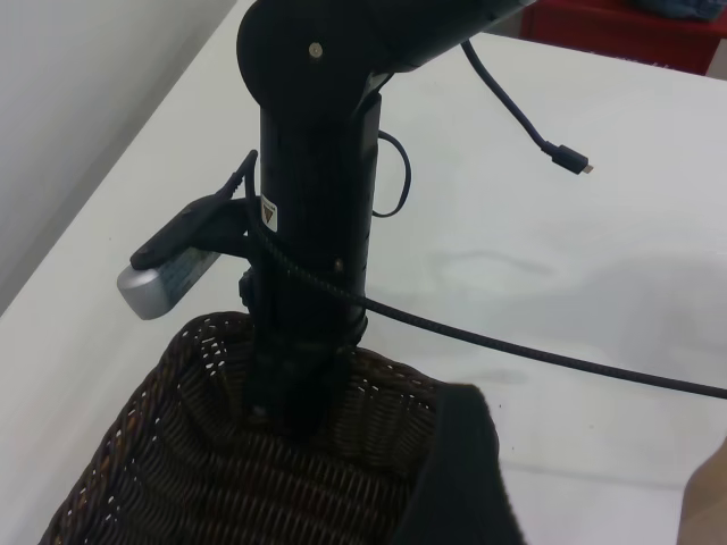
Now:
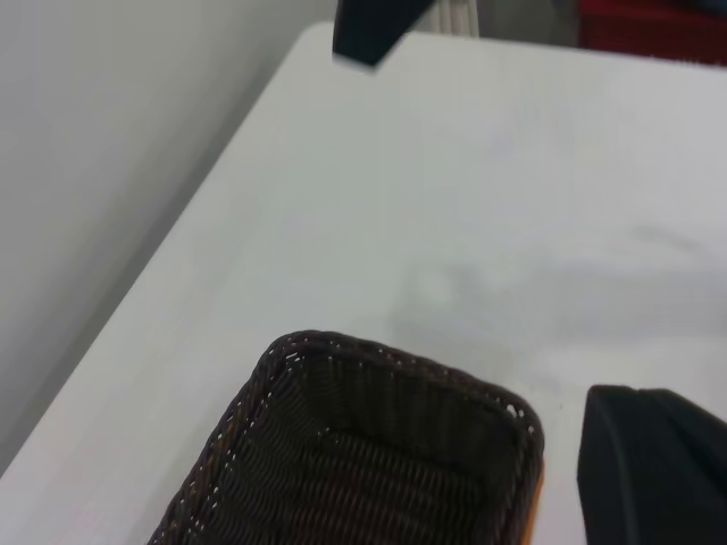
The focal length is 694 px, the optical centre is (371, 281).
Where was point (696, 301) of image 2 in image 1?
[638, 301]
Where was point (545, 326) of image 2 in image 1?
[484, 321]
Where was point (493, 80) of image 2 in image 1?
[438, 59]
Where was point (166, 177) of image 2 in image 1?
[73, 138]
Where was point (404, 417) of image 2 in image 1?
[332, 416]
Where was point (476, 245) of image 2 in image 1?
[414, 232]
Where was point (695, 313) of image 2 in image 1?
[636, 314]
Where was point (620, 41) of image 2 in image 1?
[562, 34]
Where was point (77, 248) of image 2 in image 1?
out of view
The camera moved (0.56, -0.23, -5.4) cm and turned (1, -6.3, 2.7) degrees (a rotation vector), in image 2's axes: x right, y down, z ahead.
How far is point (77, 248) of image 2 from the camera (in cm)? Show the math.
In image 1: out of view, so can't triangulate
Depth ≈ 78.2 cm
